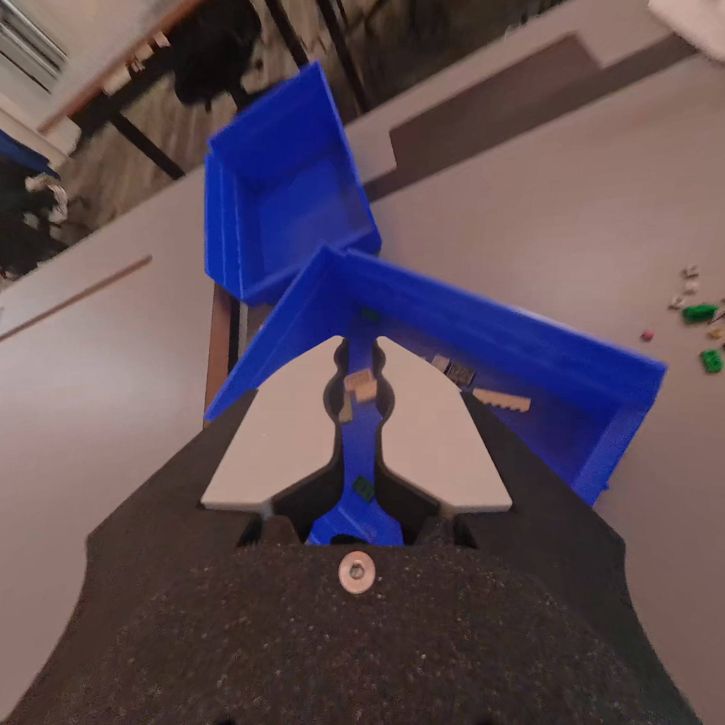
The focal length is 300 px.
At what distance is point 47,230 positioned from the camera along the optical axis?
270.3 centimetres

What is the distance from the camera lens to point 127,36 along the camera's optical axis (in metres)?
1.223

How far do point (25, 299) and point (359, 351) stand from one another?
843 millimetres

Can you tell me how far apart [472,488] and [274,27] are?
3.823 metres

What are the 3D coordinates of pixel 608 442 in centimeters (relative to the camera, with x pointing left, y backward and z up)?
(-16.8, -20.8, -5.5)

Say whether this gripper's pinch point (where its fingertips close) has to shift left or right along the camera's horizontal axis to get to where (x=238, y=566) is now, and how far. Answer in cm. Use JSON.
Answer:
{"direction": "left", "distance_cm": 1.9}

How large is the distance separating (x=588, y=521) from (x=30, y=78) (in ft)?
18.660

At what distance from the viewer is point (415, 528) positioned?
0.072 metres

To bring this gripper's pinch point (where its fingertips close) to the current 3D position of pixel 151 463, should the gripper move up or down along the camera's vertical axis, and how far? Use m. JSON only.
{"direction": "down", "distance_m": 0.131}

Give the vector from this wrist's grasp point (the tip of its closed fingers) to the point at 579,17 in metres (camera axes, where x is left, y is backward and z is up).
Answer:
(-0.284, -0.253, 0.441)

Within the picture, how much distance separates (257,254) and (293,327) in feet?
0.736

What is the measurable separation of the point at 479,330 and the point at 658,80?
14.07 inches

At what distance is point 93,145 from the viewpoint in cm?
351.6

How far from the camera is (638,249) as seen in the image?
282mm

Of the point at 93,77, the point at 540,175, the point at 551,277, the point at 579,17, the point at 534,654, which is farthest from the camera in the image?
the point at 93,77

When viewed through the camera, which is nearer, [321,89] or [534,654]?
[534,654]

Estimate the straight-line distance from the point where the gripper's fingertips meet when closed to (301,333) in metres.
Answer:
0.204

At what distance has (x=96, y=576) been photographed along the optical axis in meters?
0.051

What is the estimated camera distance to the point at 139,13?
1251mm

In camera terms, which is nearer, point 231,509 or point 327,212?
point 231,509

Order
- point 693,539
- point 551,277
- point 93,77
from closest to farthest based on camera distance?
point 693,539
point 551,277
point 93,77

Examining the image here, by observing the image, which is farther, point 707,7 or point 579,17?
point 579,17

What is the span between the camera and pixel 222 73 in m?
1.586

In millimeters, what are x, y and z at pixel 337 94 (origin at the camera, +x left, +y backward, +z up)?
(148, -1822, 1603)

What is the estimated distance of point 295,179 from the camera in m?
0.527

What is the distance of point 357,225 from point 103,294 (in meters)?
0.480

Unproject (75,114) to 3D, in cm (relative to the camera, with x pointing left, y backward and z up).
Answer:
(129.2, -137.0, 111.8)
